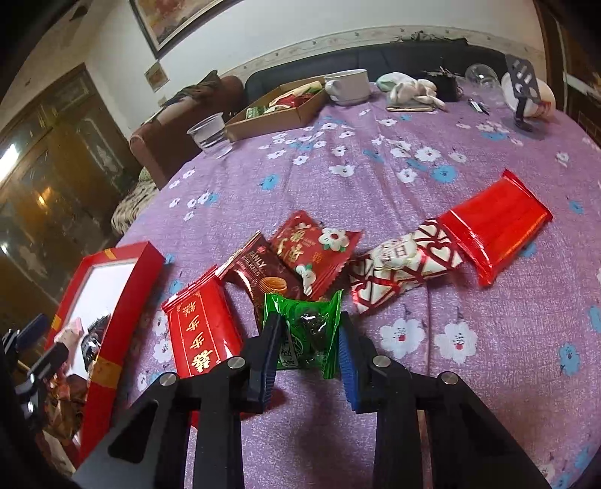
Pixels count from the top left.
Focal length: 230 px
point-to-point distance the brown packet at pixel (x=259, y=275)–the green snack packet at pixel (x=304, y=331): 5.0 centimetres
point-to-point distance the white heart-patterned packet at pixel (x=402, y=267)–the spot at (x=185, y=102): 157.1 centimetres
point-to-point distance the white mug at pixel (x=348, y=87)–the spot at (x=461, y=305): 40.8 centimetres
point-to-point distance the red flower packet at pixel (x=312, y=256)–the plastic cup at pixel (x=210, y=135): 35.9 centimetres
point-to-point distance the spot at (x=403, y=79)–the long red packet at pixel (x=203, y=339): 46.0 centimetres
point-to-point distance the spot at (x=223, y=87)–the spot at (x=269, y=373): 179.2 centimetres
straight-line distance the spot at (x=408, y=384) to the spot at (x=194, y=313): 14.4 centimetres
